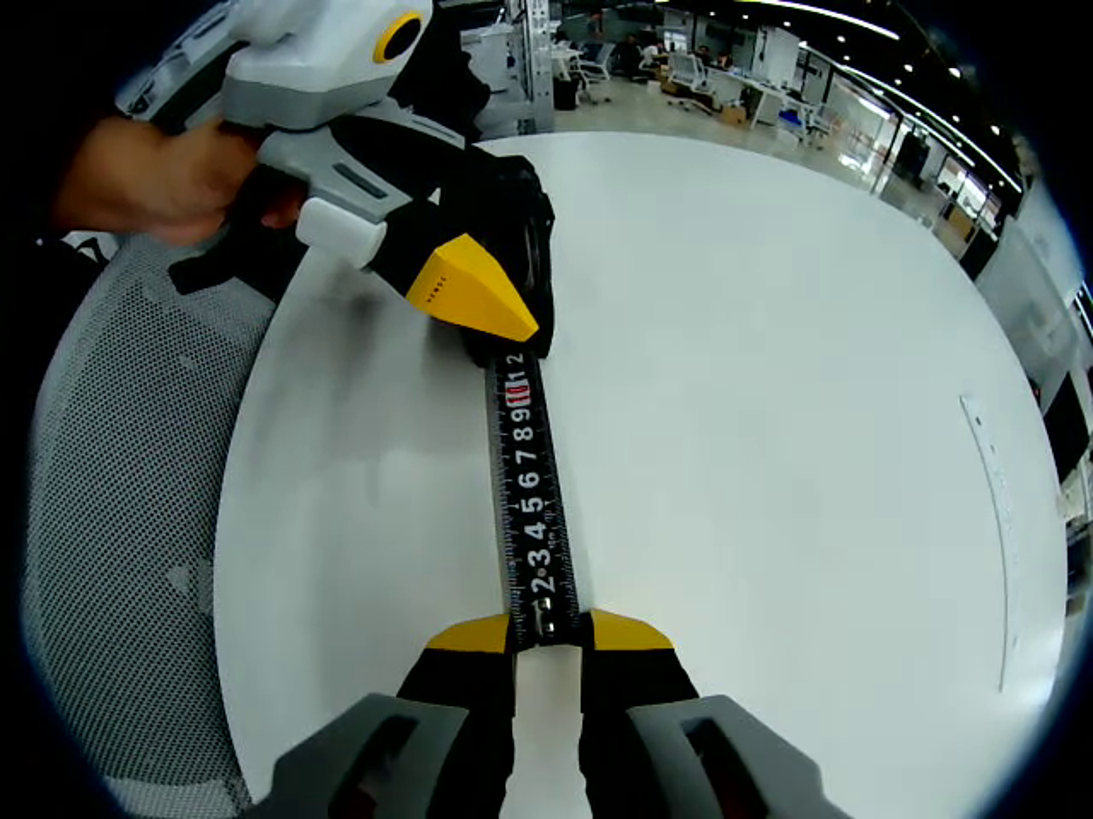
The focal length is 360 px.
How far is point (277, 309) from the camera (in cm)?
20.9
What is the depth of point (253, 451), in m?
0.16
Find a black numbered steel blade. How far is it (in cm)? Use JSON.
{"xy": [543, 609], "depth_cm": 10.6}
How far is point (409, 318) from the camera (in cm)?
18.9
